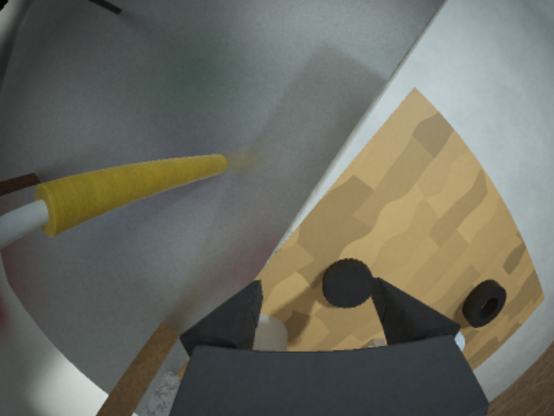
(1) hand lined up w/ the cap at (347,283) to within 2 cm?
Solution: No
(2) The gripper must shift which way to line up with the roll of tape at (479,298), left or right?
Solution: Right
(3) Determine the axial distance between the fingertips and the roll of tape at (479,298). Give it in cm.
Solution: 2.5 cm
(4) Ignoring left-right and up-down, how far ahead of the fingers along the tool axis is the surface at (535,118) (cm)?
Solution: 5.8 cm
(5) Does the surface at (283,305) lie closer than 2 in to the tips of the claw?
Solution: No
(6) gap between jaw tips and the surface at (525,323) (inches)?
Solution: 16.3 in
